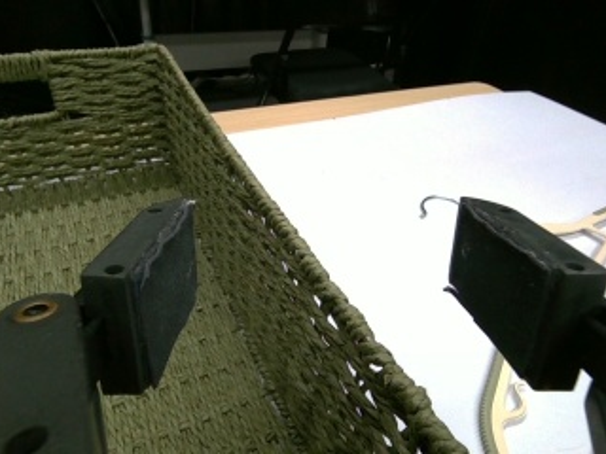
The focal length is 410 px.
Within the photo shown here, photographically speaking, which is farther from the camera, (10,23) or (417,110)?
(10,23)

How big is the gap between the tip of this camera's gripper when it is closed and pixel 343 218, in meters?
0.266

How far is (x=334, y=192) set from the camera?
16.09 inches

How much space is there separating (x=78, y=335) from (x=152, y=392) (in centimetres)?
18.9

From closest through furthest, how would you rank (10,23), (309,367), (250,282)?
(309,367)
(250,282)
(10,23)

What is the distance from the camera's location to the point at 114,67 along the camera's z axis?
13.09 inches

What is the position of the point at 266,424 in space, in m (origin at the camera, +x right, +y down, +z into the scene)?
(-0.020, 0.108, 0.223)

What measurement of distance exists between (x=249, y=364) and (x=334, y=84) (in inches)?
43.60

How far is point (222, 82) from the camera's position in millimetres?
1826

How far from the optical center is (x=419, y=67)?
158.6 centimetres

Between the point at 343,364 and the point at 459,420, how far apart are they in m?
0.132

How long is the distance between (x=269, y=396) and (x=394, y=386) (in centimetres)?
13.3

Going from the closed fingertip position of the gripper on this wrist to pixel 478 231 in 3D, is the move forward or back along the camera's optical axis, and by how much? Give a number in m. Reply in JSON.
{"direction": "back", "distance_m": 0.020}

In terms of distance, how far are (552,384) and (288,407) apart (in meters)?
0.164

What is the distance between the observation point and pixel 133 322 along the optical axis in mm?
73

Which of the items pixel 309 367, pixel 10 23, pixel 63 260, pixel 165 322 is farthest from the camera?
pixel 10 23

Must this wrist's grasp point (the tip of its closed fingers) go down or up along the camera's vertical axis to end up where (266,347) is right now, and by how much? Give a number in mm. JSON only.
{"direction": "down", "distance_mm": 61}

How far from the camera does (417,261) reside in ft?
1.120

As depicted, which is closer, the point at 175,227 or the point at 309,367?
the point at 175,227

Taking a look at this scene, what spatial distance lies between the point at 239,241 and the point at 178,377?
0.287 ft

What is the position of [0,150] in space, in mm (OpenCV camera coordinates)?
(-248, -63, 332)

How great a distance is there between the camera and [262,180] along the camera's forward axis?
412mm

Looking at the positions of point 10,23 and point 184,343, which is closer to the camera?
point 184,343

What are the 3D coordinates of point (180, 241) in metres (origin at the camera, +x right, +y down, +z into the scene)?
(-0.028, 0.003, 0.095)

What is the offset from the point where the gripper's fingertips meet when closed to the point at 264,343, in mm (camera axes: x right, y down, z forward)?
(-31, 59, 120)

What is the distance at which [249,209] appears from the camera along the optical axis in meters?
0.209

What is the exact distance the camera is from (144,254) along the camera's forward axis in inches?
3.11
